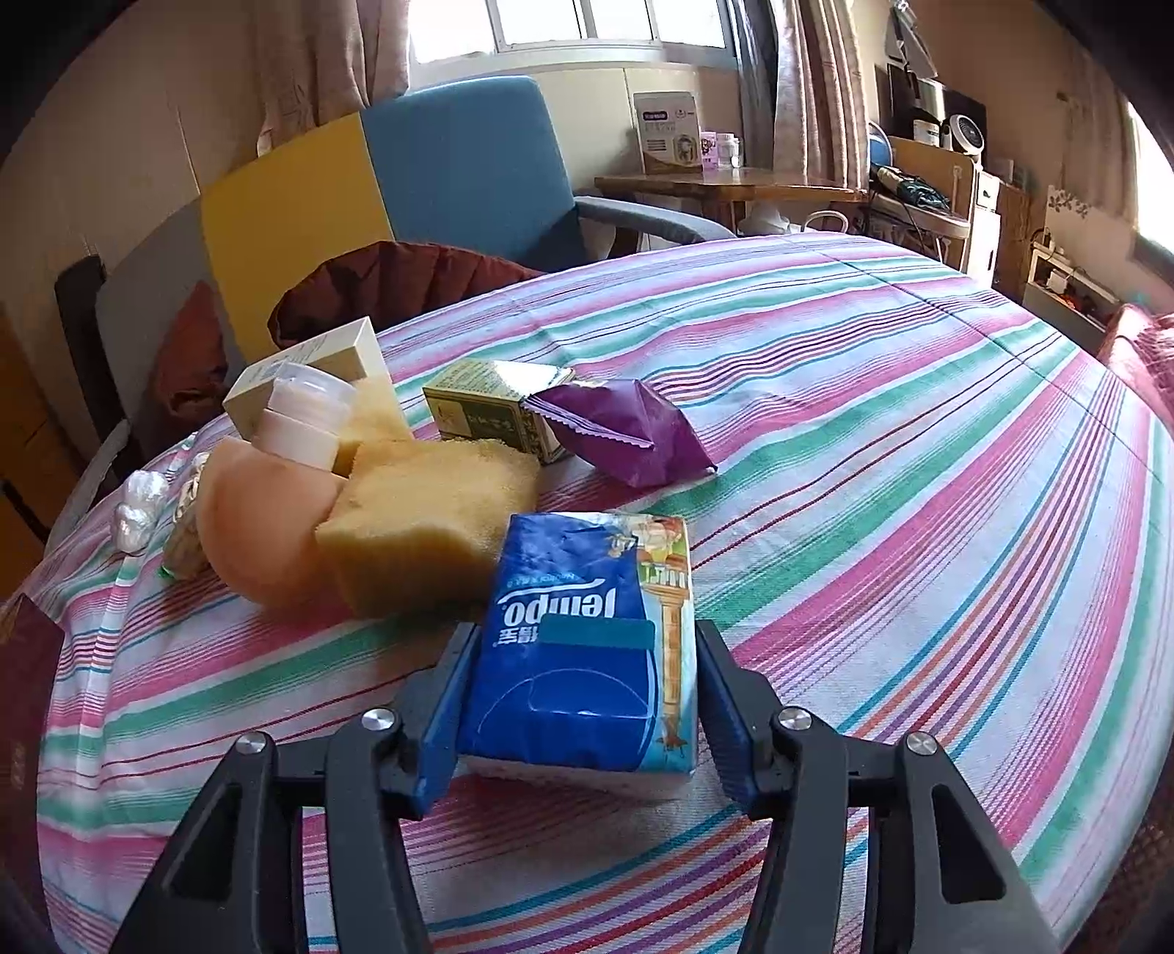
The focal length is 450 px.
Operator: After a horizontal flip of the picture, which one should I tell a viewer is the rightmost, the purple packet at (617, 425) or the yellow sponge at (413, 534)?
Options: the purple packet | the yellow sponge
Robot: the yellow sponge
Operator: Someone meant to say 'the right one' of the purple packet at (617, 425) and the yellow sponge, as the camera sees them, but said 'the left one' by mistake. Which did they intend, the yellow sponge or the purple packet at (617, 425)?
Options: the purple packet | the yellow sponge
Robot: the purple packet
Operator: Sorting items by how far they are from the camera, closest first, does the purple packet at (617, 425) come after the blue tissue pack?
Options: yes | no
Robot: yes
